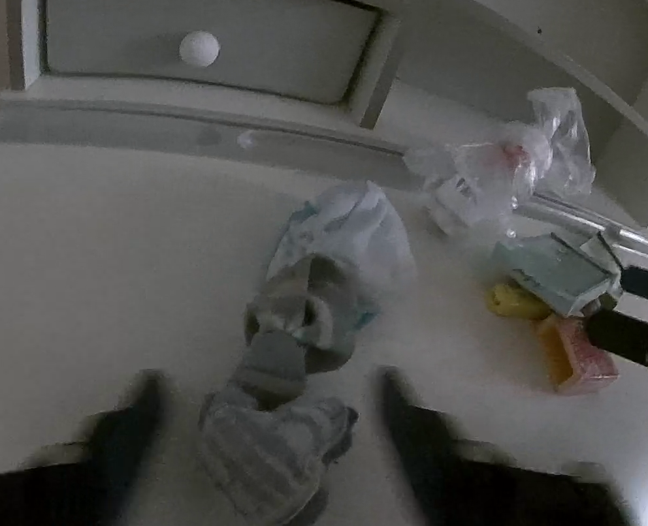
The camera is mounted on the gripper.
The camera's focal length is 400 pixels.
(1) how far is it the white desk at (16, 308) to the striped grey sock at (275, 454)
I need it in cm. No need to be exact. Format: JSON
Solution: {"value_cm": 11}
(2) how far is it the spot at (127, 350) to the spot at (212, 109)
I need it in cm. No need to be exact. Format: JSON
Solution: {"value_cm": 17}
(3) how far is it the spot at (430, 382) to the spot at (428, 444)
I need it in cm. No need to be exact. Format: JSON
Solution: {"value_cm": 8}
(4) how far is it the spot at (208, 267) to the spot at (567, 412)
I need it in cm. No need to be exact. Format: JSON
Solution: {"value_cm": 19}
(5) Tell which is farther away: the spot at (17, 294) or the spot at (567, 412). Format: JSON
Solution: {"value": "spot at (567, 412)"}
